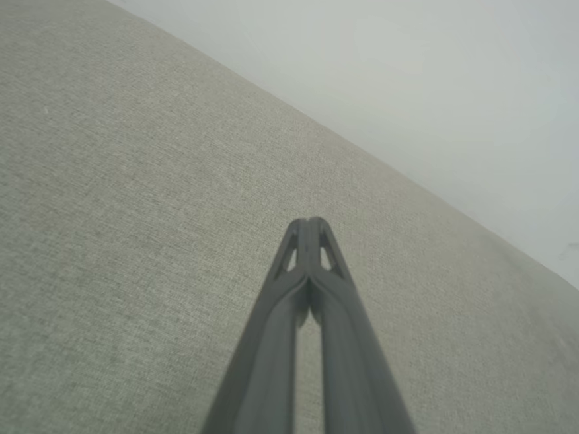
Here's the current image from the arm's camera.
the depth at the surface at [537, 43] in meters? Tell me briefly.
0.494 metres, roughly.
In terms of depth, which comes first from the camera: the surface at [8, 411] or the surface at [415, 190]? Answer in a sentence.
Pretty sure it's the surface at [8, 411].
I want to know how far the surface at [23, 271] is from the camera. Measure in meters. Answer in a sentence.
The depth is 0.170 metres.
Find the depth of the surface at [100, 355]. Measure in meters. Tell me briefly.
Around 0.164 metres.
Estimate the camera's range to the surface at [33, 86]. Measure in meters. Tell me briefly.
0.249 metres, roughly.
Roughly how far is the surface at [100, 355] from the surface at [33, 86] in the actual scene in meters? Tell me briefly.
About 0.210 metres apart.
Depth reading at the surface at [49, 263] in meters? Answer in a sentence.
I'd estimate 0.178 metres.
